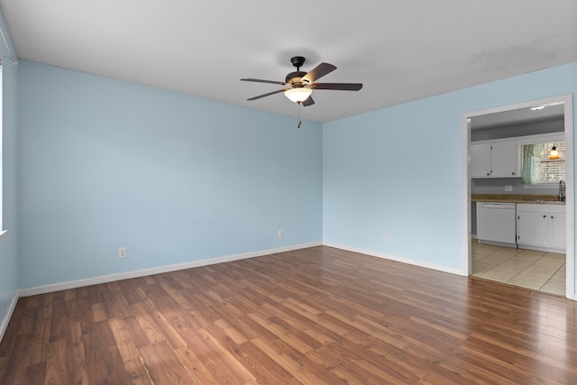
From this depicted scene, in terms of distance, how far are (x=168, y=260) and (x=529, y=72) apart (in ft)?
16.7

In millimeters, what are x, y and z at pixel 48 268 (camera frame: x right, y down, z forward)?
(-2693, 849, 3189)

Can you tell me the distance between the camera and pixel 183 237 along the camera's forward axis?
4141mm

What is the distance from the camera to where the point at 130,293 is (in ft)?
10.5

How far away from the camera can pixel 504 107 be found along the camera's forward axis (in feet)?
11.4

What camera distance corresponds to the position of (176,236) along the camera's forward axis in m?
4.07

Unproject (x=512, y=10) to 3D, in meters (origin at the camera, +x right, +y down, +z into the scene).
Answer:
(1.67, -1.36, 2.12)

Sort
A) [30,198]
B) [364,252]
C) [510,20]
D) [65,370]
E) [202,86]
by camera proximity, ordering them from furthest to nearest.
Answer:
[364,252] > [202,86] > [30,198] > [510,20] > [65,370]

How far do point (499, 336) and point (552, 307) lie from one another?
1.11 m

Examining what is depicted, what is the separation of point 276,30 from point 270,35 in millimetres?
98

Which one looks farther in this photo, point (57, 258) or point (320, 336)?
point (57, 258)

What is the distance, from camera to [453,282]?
3.55 metres

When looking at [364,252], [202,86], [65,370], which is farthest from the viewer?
[364,252]

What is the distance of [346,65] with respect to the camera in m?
3.07

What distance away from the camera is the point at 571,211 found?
9.85 feet

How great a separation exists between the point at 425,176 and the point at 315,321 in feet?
9.43

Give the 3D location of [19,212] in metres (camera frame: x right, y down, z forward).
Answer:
(-2.86, 0.21, 3.02)

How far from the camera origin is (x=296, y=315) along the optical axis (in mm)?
2656

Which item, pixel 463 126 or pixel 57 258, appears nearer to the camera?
pixel 57 258

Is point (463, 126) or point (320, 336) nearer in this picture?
point (320, 336)

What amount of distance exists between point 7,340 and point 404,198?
4.76 meters

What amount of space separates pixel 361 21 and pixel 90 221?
360cm

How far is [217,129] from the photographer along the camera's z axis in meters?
4.46
